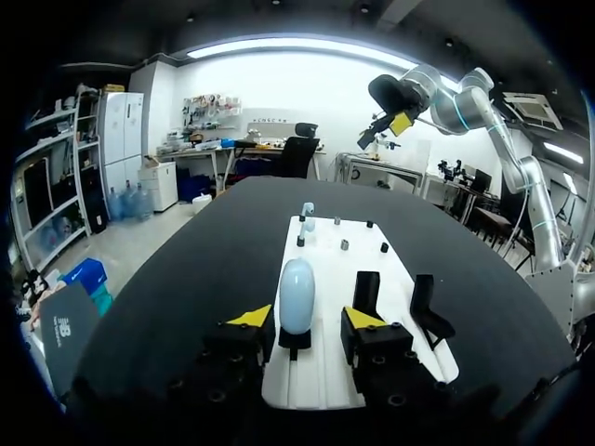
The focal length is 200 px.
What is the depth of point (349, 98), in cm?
243.7
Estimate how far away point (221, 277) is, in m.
0.20
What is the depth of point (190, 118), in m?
2.46
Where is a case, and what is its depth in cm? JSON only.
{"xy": [296, 294], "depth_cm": 11.4}
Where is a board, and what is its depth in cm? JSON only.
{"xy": [325, 252], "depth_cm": 25.5}
